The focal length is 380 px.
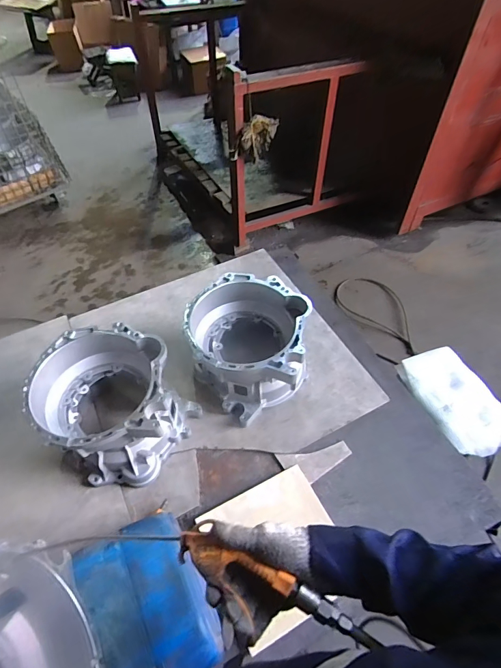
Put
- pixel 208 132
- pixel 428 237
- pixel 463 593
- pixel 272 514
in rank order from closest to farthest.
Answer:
1. pixel 463 593
2. pixel 272 514
3. pixel 428 237
4. pixel 208 132

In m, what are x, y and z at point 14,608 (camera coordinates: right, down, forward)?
(-0.390, 0.455, 0.624)

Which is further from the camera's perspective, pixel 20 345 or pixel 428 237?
pixel 428 237

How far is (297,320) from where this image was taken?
0.98m

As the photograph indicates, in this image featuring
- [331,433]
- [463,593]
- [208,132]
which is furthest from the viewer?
[208,132]

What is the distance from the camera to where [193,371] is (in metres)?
1.18

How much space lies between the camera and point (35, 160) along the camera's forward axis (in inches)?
84.89

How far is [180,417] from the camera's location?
3.509ft

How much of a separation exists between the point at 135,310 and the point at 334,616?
114.9 centimetres

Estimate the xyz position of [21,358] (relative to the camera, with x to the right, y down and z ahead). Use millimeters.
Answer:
(-774, 84, 1296)

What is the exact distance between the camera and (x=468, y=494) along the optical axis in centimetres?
86.3

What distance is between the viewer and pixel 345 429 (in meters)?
1.01

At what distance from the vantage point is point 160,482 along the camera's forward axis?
98.6 cm

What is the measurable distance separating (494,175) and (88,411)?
7.931 feet

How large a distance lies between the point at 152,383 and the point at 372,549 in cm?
63.1

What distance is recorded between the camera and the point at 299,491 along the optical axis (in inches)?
36.92

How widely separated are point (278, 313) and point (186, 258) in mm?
1160

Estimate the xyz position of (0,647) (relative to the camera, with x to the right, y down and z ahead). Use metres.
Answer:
(-0.396, 0.497, 0.596)

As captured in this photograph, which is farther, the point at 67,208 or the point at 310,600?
the point at 67,208

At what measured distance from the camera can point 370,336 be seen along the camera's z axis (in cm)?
160.1

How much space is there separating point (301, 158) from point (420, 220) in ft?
2.29

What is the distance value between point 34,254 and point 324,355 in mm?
1807
